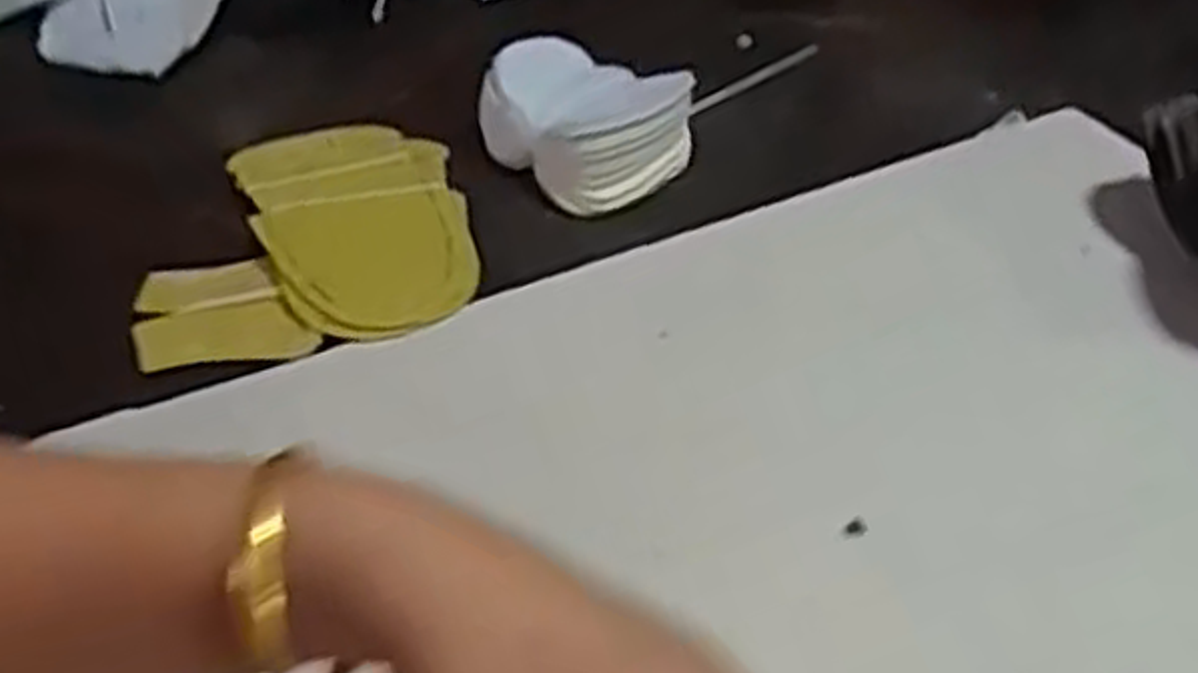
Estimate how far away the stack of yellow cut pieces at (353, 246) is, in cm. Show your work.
Opposite edges: (324, 130), (392, 338)
Actual size: about 10.6 cm
Size in the image = sqrt((392 - 324)^2 + (338 - 130)^2) = 219 px
Focal length: about 1350 px
Depth = focal length * actual size / size in the image = 1350 * 10.6 / 219 = 65.3 cm
